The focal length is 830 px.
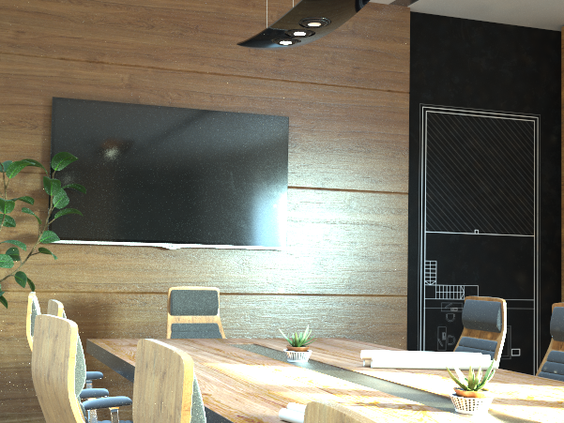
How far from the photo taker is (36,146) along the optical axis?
21.2ft

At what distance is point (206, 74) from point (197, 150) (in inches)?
26.6

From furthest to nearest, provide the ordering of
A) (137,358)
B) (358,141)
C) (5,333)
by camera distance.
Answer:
(358,141) > (5,333) > (137,358)

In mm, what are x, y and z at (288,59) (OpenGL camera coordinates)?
(54, 1337, -7348)

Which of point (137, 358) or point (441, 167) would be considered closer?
point (137, 358)

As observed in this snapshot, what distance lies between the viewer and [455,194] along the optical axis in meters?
8.04

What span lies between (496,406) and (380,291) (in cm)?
453

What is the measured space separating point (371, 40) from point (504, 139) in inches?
67.4

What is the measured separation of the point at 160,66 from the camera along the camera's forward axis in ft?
22.6

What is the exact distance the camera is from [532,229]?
8359 mm

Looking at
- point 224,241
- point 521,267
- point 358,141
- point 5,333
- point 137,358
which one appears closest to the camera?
point 137,358

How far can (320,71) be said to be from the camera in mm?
7459

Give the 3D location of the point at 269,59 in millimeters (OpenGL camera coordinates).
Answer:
(-110, 1327, -7277)

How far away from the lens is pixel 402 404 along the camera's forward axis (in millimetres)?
3013

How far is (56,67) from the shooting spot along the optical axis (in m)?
6.57

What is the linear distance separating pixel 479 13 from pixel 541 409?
5721 millimetres

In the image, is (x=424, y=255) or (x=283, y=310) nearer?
(x=283, y=310)

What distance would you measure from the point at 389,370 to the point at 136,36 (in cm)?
396

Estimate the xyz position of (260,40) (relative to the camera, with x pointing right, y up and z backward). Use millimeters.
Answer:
(-123, 960, -4686)

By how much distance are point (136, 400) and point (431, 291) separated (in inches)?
251

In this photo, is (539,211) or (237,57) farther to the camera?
(539,211)

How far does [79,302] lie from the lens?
6.53 metres

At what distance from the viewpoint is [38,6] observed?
654 centimetres
